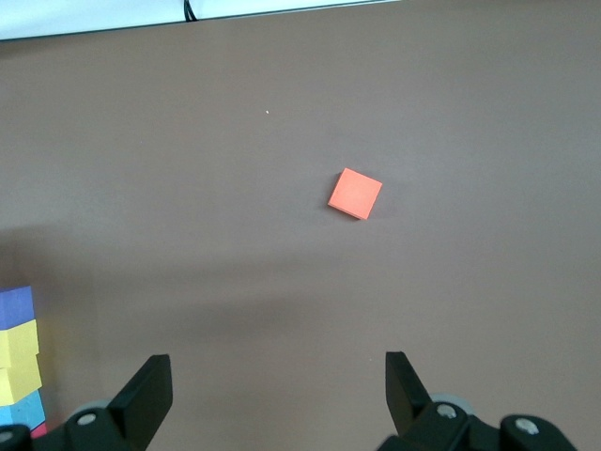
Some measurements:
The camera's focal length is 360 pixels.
Report the horizontal and vertical correction that brings the gripper in line with the orange cube. Round it.
Approximately 0.09 m to the right and 0.06 m up.
Looking down the gripper's axis, how far ahead of the tips is the orange cube? Round it.
Roughly 0.40 m.
